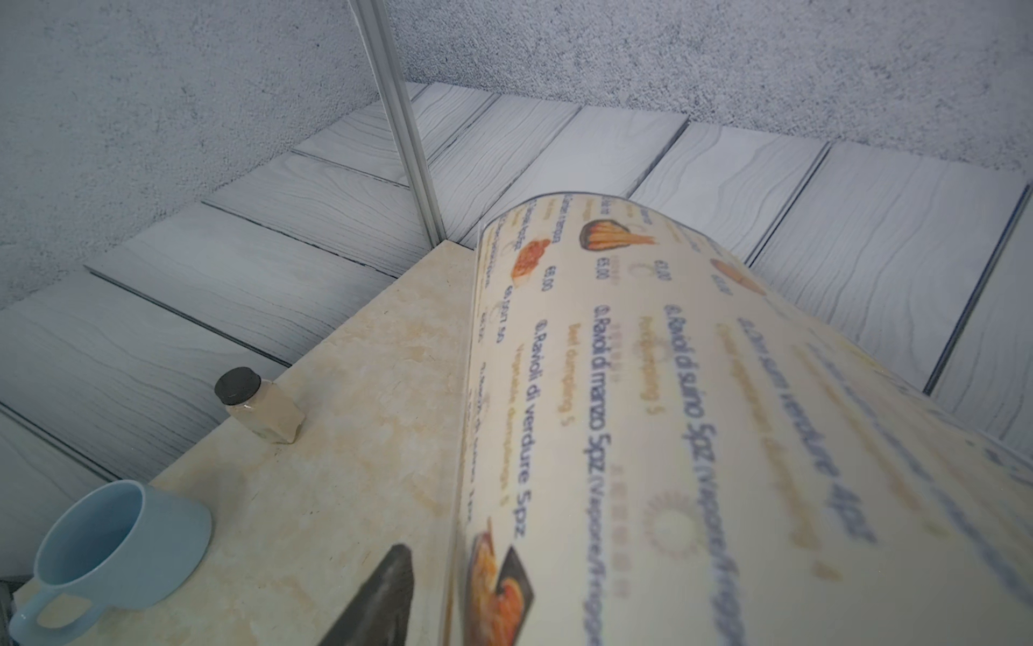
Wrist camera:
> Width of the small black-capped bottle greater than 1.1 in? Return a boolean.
true
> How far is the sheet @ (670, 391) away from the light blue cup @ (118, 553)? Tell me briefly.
Estimated: 18.6 in.
